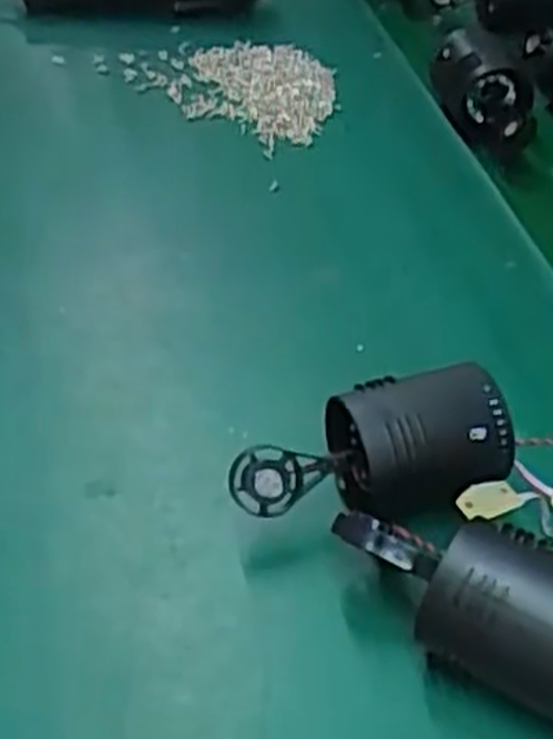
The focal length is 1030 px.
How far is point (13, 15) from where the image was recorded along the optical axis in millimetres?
881

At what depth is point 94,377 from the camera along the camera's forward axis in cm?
51.7

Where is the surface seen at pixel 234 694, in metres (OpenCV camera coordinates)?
(-0.016, 0.122, 0.388)

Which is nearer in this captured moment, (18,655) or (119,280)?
(18,655)

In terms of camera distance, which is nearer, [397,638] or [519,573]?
[519,573]

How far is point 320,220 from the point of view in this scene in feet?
2.06

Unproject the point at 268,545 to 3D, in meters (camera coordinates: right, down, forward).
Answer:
(-0.003, 0.075, 0.438)

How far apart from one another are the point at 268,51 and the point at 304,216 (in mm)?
228

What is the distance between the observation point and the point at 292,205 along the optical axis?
643 mm

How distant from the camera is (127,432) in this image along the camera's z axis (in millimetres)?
487

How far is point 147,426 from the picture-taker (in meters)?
0.49

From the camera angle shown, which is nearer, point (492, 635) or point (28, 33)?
point (492, 635)

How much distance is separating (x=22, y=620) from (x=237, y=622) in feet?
0.27

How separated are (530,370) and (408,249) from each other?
0.11 m

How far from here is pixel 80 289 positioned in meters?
0.58

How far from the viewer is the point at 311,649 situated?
40.0 cm

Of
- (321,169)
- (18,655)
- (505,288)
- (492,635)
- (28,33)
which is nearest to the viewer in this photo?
(492,635)

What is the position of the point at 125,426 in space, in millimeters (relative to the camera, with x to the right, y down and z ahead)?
(-71, 27, 489)

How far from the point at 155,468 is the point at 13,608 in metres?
0.09

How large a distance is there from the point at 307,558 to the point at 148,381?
0.435 ft

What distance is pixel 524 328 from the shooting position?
1.817ft

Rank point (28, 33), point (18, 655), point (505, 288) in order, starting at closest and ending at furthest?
point (18, 655), point (505, 288), point (28, 33)

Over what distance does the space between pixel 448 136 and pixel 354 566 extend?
1.237ft
